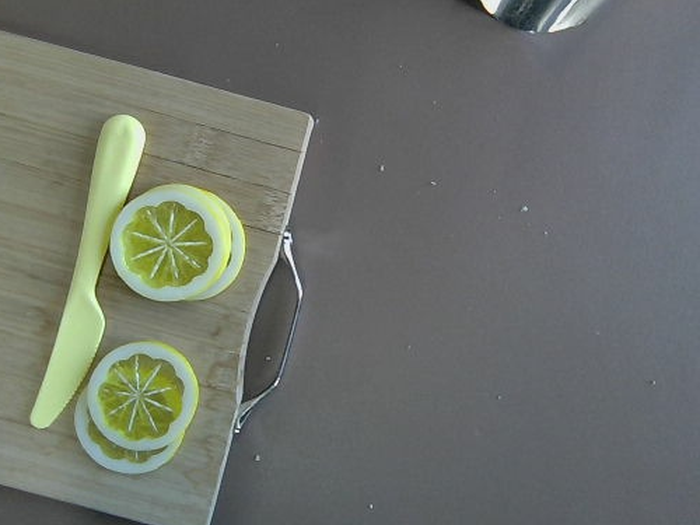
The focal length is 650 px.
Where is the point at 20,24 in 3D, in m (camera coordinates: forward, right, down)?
(0.344, -0.178, -0.129)

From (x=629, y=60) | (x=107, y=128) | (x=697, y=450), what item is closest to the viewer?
(x=107, y=128)

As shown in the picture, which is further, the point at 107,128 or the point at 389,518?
the point at 389,518

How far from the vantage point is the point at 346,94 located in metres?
0.35

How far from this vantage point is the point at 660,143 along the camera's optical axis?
0.35 metres

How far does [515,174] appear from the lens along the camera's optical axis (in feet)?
1.16

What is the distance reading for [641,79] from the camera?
0.35 m

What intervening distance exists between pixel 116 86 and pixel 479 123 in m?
0.19

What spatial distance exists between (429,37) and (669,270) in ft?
0.60

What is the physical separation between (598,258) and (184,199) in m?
0.23

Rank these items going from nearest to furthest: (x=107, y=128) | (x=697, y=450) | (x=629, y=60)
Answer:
(x=107, y=128)
(x=629, y=60)
(x=697, y=450)

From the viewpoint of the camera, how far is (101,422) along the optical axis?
0.34 metres

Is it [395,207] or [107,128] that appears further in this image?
[395,207]

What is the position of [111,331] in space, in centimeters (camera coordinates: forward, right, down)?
(34.4, -12.7, 3.6)

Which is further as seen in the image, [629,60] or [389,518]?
[389,518]

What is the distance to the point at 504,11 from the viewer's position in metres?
0.34

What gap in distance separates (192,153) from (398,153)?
0.360 feet

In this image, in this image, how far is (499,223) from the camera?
14.02 inches

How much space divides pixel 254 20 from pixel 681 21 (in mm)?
229

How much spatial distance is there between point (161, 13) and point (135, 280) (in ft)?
0.47

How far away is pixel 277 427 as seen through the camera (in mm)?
370

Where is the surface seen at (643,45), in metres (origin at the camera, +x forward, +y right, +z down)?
(0.345, 0.157, -0.116)

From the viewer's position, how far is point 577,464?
37.2 cm
